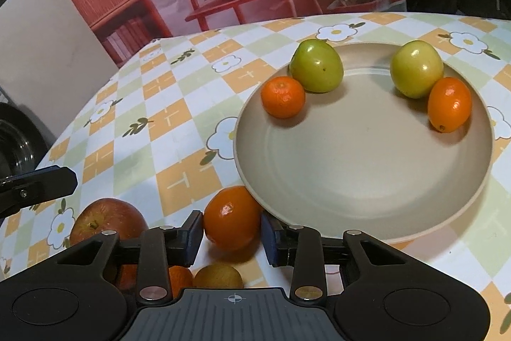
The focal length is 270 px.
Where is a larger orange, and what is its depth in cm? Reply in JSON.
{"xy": [230, 218], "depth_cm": 13.7}
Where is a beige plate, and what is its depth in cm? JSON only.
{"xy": [362, 160], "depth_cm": 16.7}
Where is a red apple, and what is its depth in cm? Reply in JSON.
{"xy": [116, 215], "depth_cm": 15.7}
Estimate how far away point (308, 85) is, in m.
0.213
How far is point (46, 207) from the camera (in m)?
0.299
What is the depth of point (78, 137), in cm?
39.4
